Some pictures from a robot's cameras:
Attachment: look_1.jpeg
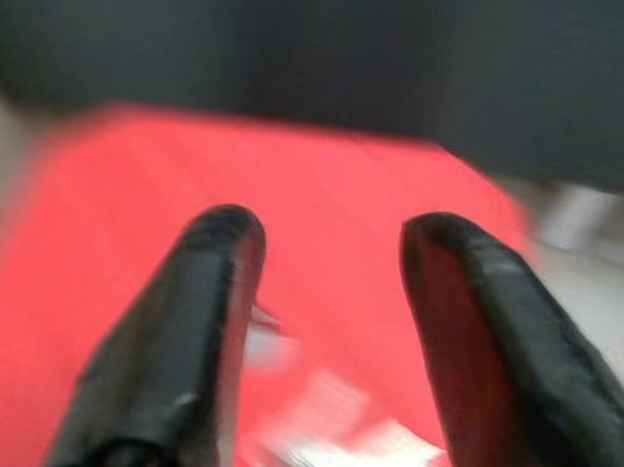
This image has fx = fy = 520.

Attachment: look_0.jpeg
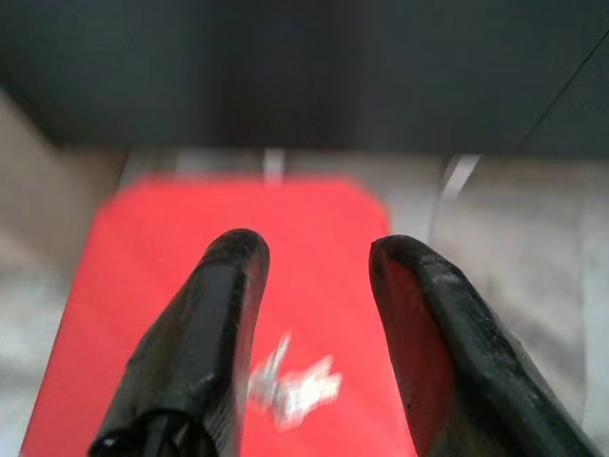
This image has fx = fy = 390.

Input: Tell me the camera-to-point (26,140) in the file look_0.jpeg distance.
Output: 0.577 m
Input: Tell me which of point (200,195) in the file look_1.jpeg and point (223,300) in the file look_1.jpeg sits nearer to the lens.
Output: point (223,300) in the file look_1.jpeg
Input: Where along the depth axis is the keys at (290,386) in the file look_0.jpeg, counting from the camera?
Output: 0.236 m
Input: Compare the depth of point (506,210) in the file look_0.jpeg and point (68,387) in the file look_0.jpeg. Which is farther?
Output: point (506,210) in the file look_0.jpeg
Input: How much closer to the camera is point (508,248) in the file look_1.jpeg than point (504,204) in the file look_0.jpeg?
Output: 0.767 m
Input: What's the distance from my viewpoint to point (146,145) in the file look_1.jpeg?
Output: 0.283 m
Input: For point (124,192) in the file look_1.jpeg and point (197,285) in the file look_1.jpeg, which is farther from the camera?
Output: point (124,192) in the file look_1.jpeg
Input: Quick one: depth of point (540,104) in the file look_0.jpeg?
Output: 0.519 m
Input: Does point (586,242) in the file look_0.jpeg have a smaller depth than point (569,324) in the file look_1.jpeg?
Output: no
